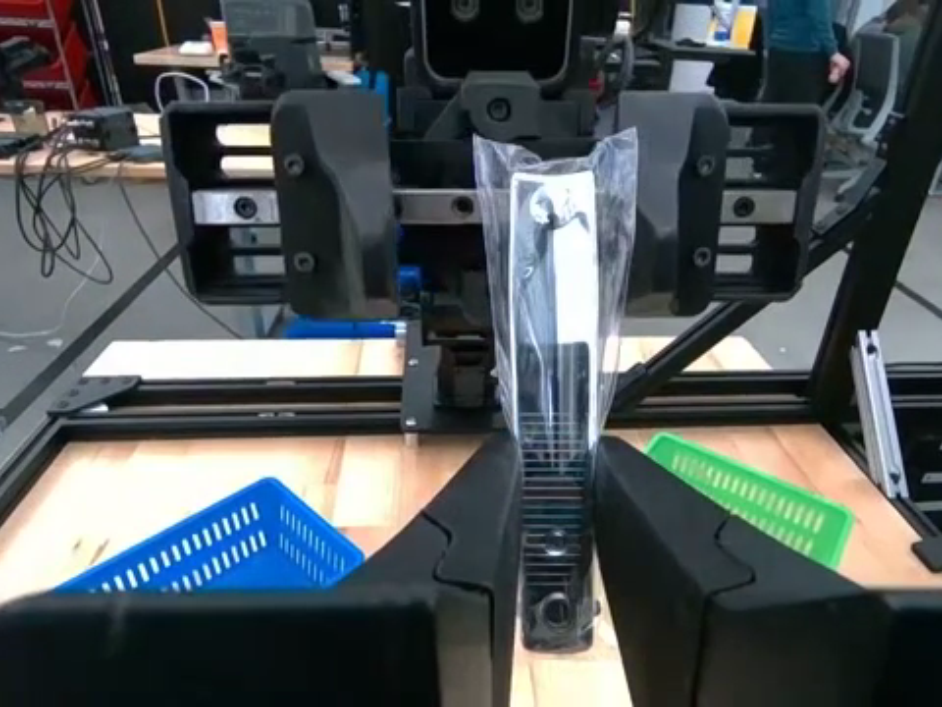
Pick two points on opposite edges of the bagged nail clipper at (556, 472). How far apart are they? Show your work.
Physical size ≈ 8.2 cm
Endpoints: (556, 160), (556, 651)
Size in the image = 651 - 160 = 491 px
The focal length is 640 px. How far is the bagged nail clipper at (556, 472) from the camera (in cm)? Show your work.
Distance = focal length · physical size / size in the image = 640 · 8.2 / 491 = 10.7 cm
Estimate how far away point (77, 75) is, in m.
3.506
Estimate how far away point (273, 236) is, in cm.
19.1
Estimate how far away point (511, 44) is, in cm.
18.9
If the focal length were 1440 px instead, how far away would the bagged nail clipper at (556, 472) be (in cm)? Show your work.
Distance = focal length · physical size / size in the image = 1440 · 8.2 / 491 = 24.0 cm
